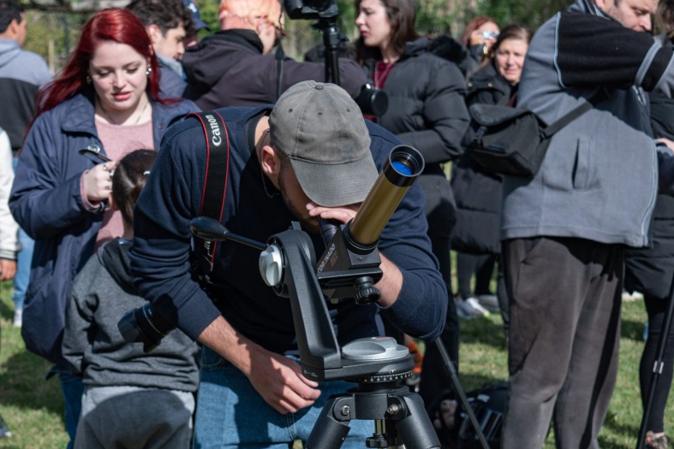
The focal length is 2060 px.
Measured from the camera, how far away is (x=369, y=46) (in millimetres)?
10920

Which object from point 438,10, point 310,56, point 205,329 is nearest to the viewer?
point 205,329

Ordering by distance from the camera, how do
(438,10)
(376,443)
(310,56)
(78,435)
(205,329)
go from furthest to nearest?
(438,10), (310,56), (78,435), (205,329), (376,443)

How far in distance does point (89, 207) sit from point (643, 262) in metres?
3.47

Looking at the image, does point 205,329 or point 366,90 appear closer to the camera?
point 205,329

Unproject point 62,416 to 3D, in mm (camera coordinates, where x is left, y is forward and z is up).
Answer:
(1570, 11779, -1104)

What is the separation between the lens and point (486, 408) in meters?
9.95

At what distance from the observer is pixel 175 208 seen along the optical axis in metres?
5.05

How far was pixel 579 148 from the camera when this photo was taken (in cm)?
758

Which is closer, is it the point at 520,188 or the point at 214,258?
the point at 214,258

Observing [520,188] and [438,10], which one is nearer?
[520,188]

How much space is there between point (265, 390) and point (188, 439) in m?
2.35

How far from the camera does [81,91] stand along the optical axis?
7789 mm

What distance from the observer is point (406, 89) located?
1039cm

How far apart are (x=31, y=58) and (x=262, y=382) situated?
11552mm

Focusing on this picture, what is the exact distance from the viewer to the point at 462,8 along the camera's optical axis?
48.7 metres

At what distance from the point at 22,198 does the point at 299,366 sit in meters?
2.71

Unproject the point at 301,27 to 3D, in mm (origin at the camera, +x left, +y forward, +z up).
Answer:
(1310, 76592, 7348)

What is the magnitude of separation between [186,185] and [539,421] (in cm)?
313

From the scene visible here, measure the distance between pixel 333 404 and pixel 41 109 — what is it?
3.88m

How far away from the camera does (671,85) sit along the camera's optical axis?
7142 millimetres

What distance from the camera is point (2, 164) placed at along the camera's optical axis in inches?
448

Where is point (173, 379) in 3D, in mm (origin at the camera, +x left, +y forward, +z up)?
(554, 6961, -525)
